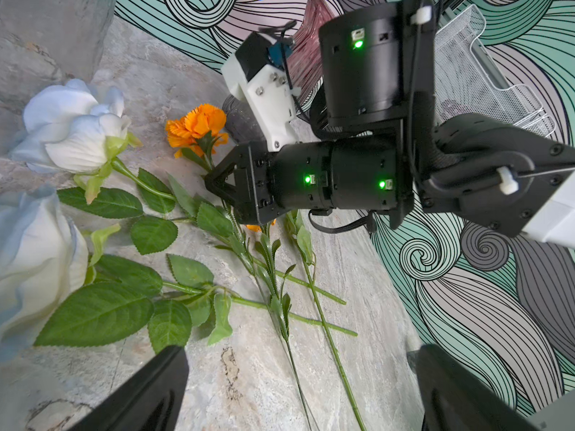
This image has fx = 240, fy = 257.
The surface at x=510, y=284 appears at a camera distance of 0.539 m.
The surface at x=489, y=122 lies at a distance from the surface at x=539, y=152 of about 0.036 m.
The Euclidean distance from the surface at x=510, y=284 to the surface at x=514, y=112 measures 0.362 m.
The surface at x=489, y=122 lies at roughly 0.161 m from the camera.
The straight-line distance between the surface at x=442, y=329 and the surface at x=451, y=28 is 0.693 m.
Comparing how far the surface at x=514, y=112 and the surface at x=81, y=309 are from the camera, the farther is the surface at x=514, y=112.
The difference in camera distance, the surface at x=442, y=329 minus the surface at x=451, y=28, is 0.091 m.
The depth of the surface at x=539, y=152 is 0.137 m.
